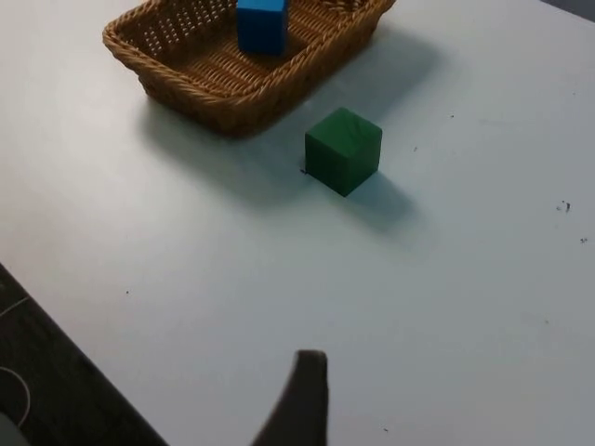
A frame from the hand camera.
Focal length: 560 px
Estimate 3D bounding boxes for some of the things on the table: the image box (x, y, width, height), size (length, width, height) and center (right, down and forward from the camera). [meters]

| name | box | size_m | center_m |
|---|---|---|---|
| green cube | [305, 108, 77, 88] | [0.052, 0.050, 0.051] | [0.041, -0.061, 0.517] |

